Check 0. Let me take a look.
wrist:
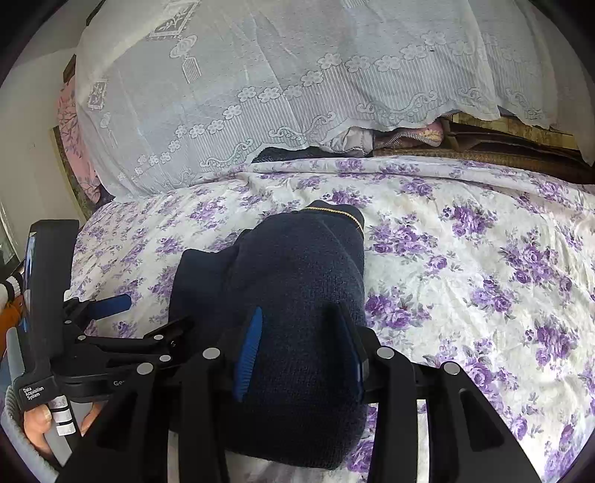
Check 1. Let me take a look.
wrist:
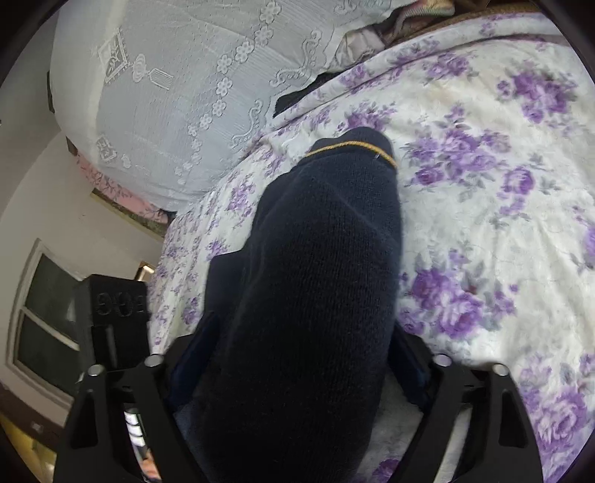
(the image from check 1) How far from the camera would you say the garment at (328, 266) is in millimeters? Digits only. 89
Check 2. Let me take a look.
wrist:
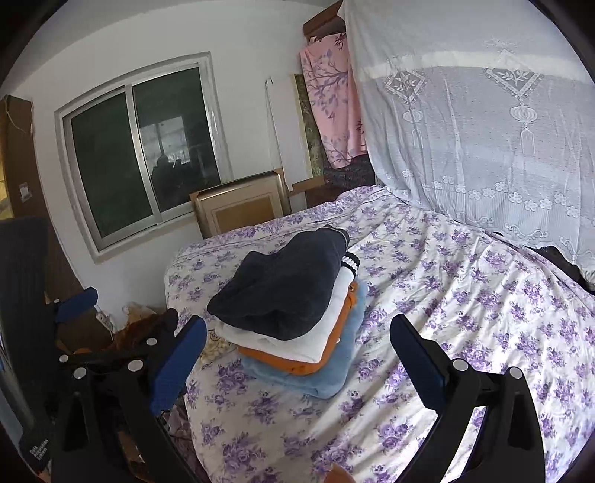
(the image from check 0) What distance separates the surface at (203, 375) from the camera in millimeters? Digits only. 64
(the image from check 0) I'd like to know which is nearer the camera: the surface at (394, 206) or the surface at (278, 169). surface at (394, 206)
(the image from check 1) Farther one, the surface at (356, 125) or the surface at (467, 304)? surface at (356, 125)
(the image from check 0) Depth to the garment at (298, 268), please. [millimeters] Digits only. 154
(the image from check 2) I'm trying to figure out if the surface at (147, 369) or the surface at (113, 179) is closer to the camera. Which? surface at (147, 369)
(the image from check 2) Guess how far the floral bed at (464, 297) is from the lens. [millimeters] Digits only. 419
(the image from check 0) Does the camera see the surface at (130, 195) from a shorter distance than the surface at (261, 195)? No
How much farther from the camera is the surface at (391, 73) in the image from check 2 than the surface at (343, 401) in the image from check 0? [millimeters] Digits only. 569
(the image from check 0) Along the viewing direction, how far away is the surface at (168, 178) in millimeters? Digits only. 656
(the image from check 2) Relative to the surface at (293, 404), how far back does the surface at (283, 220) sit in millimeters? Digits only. 601
